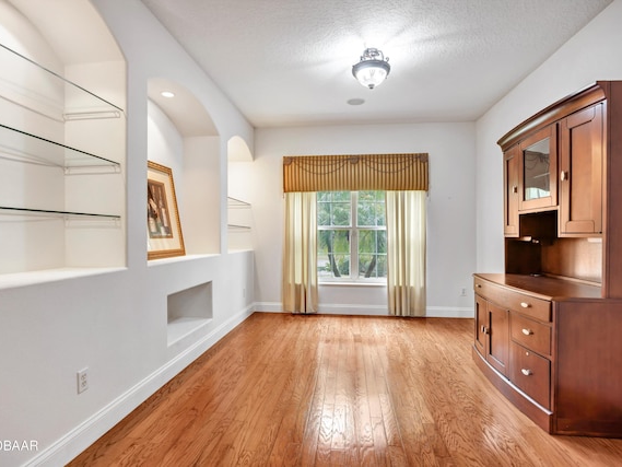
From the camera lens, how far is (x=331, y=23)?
104 inches

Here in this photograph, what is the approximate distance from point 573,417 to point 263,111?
165 inches

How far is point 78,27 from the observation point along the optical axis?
2.03 meters

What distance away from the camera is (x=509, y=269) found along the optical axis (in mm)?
3336

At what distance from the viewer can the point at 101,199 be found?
2.25m

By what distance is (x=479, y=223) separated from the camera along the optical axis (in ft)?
15.9

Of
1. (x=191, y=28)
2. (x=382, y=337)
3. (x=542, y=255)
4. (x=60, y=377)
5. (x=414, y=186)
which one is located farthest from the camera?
(x=414, y=186)

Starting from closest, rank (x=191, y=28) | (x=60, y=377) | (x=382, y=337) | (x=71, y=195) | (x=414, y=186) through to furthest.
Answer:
1. (x=60, y=377)
2. (x=71, y=195)
3. (x=191, y=28)
4. (x=382, y=337)
5. (x=414, y=186)

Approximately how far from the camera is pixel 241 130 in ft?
15.0

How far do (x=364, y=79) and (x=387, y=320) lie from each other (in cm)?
313

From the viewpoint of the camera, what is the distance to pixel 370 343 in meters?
3.78

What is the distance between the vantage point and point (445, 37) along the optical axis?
2.86 metres

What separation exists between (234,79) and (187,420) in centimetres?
312

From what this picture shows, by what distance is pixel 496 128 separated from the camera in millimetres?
4317

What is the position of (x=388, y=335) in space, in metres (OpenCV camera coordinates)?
(0.91, 1.20, 4.12)

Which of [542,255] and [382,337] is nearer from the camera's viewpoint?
[542,255]

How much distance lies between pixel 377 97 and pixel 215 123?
6.21ft

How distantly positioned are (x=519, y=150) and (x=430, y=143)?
2130 mm

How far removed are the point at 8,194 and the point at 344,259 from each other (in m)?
4.09

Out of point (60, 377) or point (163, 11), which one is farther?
point (163, 11)

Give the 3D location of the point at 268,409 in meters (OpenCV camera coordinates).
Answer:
(-0.29, 1.18, 2.33)

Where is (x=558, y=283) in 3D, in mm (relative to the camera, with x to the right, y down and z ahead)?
(1867, 381, 2697)

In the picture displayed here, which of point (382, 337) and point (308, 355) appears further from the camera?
point (382, 337)
